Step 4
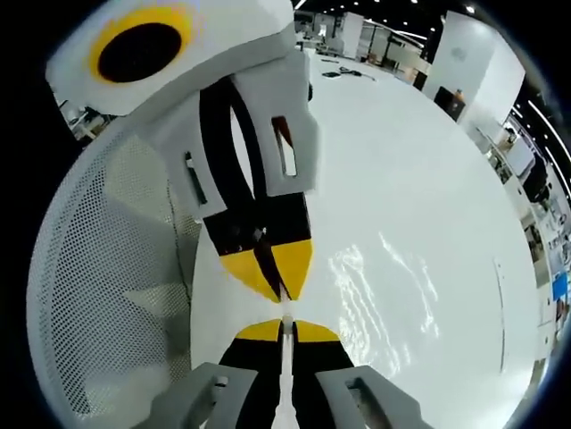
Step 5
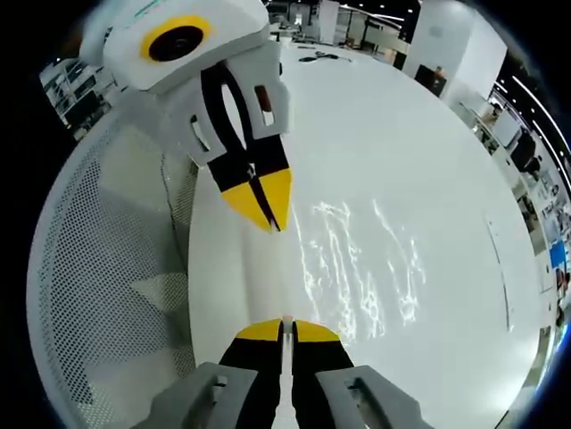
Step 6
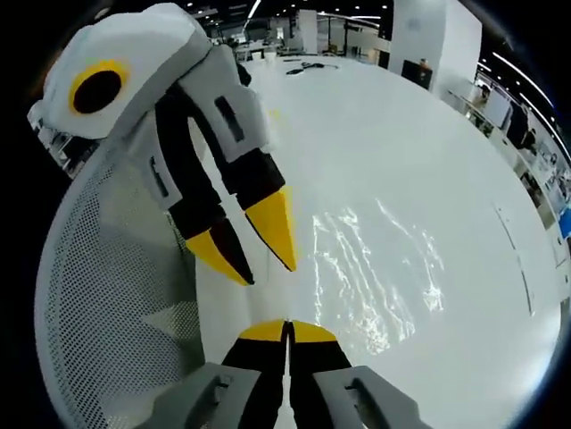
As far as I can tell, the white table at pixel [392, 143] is 0.30 m from the camera.
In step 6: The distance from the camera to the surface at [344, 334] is 0.15 m.
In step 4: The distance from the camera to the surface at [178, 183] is 0.08 m.
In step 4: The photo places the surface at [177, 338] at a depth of 0.16 m.
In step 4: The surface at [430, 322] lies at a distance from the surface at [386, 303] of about 0.09 m.
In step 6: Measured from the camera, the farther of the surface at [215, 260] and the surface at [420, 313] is the surface at [420, 313].
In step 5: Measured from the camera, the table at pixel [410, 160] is 0.29 m away.
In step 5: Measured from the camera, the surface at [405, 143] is 0.31 m away.
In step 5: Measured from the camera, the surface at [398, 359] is 0.15 m away.
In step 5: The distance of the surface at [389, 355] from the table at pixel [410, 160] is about 0.33 m.
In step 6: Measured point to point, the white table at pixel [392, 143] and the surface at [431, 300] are 0.30 m apart.
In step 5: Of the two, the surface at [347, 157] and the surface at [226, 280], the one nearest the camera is the surface at [226, 280].
